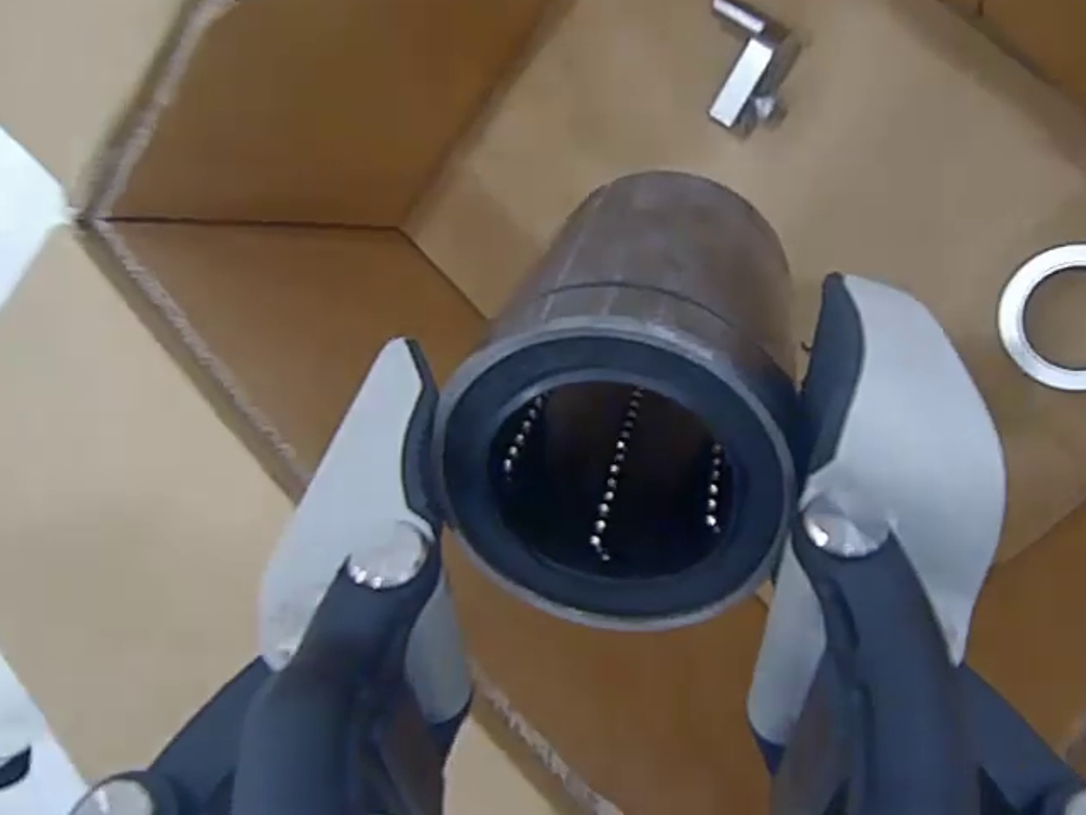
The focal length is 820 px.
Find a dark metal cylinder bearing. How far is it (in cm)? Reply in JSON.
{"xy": [613, 460], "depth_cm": 12.1}
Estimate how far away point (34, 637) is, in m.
0.256
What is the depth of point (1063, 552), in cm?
26.7
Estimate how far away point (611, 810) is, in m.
0.211
